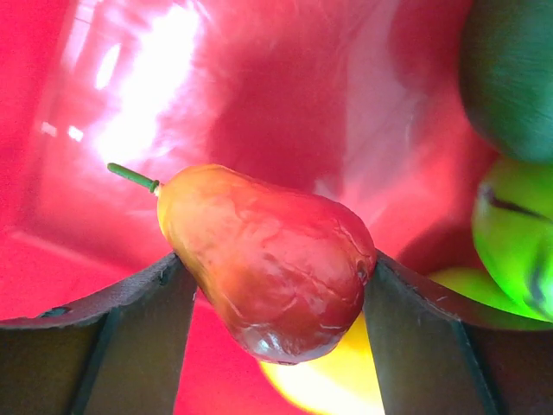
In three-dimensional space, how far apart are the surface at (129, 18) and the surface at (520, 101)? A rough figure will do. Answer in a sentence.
My estimate is 13 cm.
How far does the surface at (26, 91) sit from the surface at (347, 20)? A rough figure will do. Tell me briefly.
About 12 cm apart.
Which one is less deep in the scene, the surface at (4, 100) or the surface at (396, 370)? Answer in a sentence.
The surface at (396, 370) is closer.
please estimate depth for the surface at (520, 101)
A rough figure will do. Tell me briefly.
Estimated at 9 cm.
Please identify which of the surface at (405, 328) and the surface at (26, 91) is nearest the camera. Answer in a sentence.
The nearer one is the surface at (405, 328).
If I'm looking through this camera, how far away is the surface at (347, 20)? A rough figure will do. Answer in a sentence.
It's about 12 cm away.
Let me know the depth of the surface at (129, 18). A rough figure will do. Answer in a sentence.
That's 12 cm.
